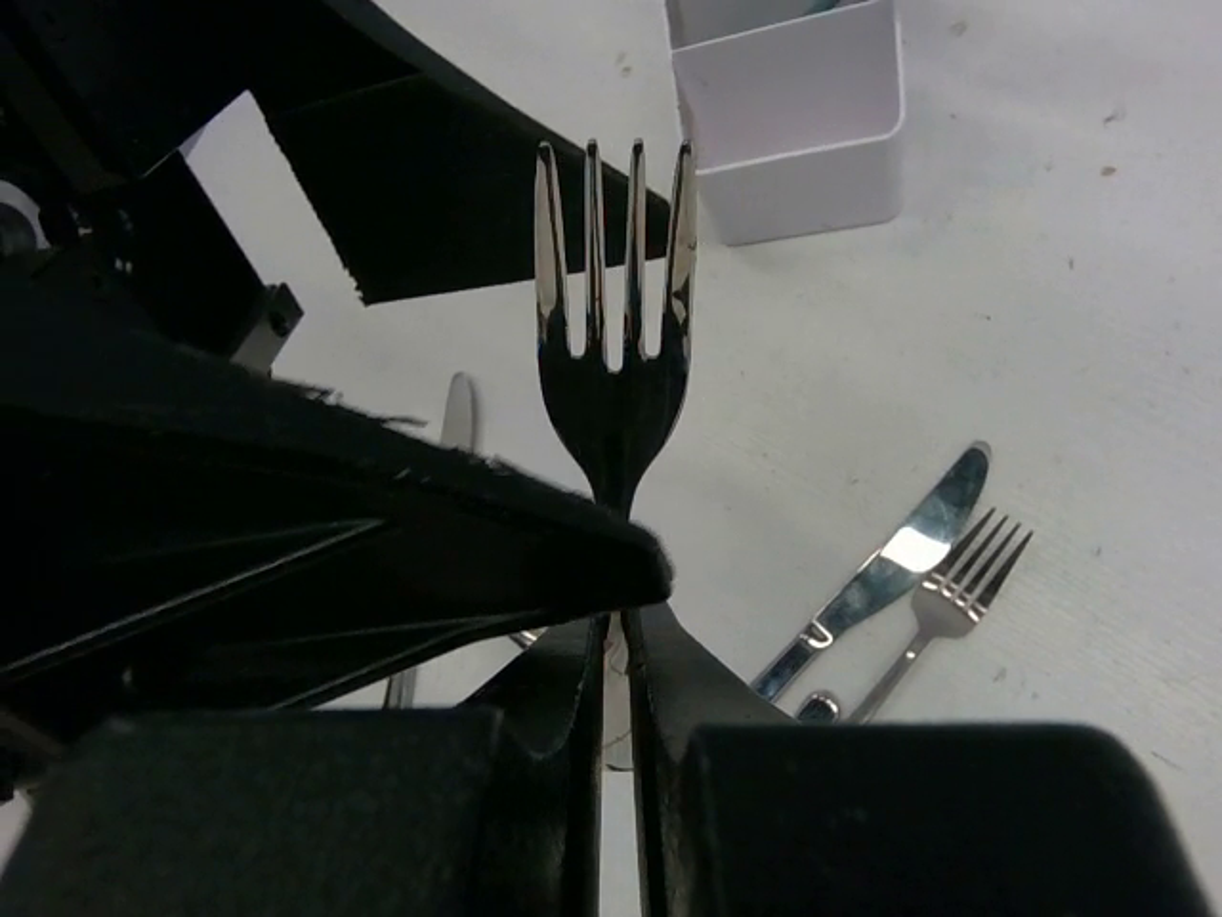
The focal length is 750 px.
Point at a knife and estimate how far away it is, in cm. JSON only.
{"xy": [883, 570], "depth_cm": 33.6}
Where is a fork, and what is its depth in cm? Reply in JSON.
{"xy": [951, 579], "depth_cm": 32.5}
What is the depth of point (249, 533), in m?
0.09
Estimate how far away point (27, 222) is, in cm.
11.7
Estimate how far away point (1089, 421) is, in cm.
32.2
